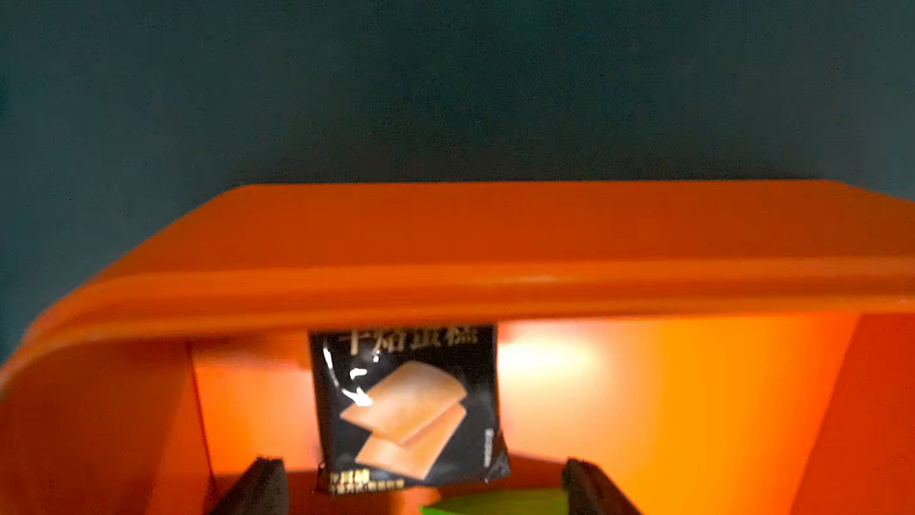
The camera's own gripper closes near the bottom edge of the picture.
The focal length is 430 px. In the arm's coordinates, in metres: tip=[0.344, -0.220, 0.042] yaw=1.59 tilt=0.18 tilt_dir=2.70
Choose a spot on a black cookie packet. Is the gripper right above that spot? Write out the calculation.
Black cookie packet: at (409, 410)
Where the gripper would land: (425, 464)
Gap right in the image ~ -0.003 m
Gap up in the image ~ 0.013 m
Image right, in the arm's axes = (cos(yaw), sin(yaw)) = (cos(1.59), sin(1.59)) = (-0.019, 1.000)
Image up, in the arm's axes = (-sin(yaw), cos(yaw)) = (-1.000, -0.019)
Move = gap right * image right + gap up * image up = -0.003 * (-0.019, 1.000) + 0.013 * (-1.000, -0.019) = (-0.013, -0.003) m
Target = tip + move = (0.344, -0.220) + (-0.013, -0.003) = (0.331, -0.223) m
Length of the move = sqrt((-0.013)**2 + (-0.003)**2) = 0.013 m
Lined up (within 0.02 m)? 0.013 < 0.02, so yes
